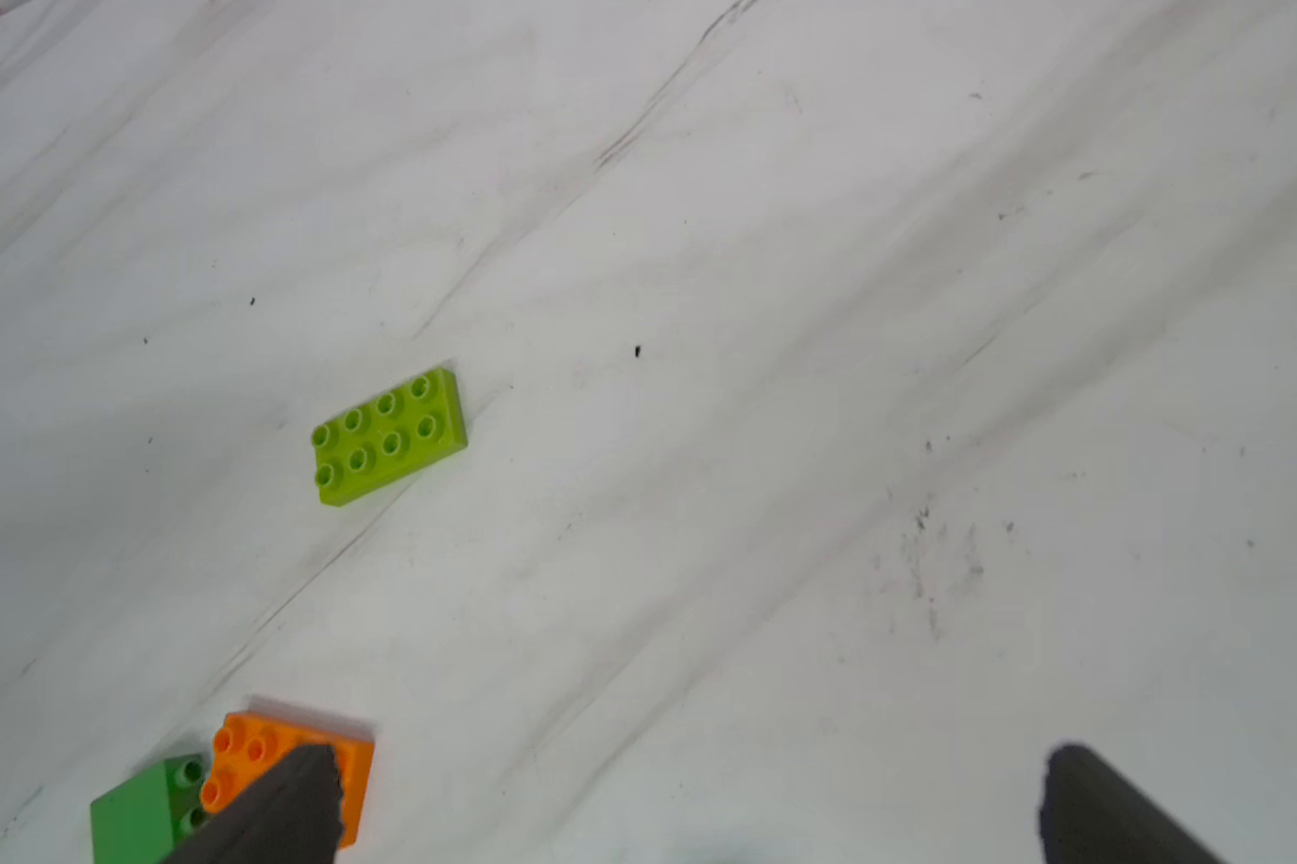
[request] From this view, does the green brick seen at (400, 430) appear narrower than 1.4 cm?
[reply] No
[request] Regarding the picture, is the orange brick seen at (255, 741) down or up from the green brick seen at (400, 430)?
[reply] Down
[request] Centring the orange brick seen at (255, 741) horizontally in the frame: does it need to travel right or left?
[reply] Right
[request] Which way must the green brick seen at (400, 430) move to be centred horizontally in the photo, right or left?
[reply] Right
